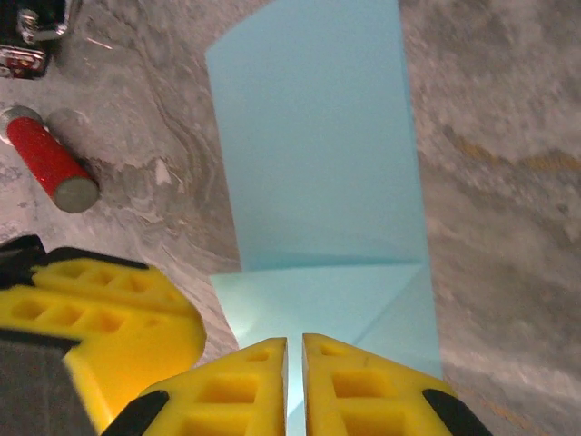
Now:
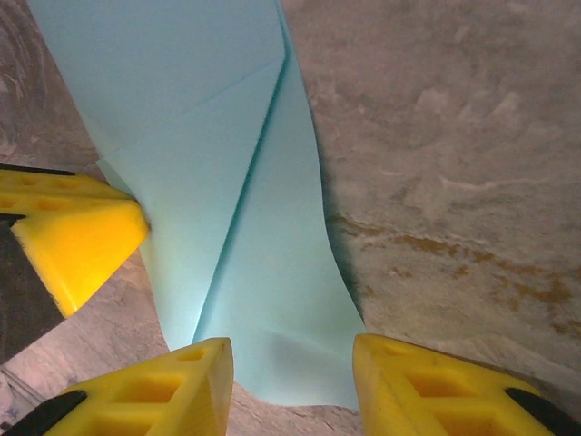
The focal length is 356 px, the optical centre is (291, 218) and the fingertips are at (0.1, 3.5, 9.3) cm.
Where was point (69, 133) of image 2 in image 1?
[216, 231]
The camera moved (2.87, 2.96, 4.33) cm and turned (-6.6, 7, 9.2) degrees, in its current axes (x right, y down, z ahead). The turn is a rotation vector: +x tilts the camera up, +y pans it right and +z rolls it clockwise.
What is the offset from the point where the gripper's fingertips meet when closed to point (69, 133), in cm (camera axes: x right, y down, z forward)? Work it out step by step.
Match in image 1: (216, 231)
Lens distortion: small
With the camera's turn undone = (216, 231) rotated by (6.6, -7, -9.2) degrees = (169, 206)
Shift in x = 169 - 69 = 100 px
Pixels from centre = 169 - 291 = -122 px
Depth = (focal length × move right - pixels from centre × move ahead) / shift = (356 × 2.87 - (-122) × 4.33) / 100 = (1021.72 - (-528.26)) / 100 = 1549.98 / 100 = 15.5 cm
Right of the camera = (x - centre x) × depth / focal length = (69 - 291) × 15.5 / 356 = -9.7 cm
Down from the camera = (y - centre y) × depth / focal length = (133 - 218) × 15.5 / 356 = -3.7 cm
Offset = (right, down, depth) - fingertips = (-9.7, -3.7, 15.5) - (0.1, 3.5, 9.3) = (-9.8, -7.2, 6.2) cm
Would closing now pinch that exact spot? no
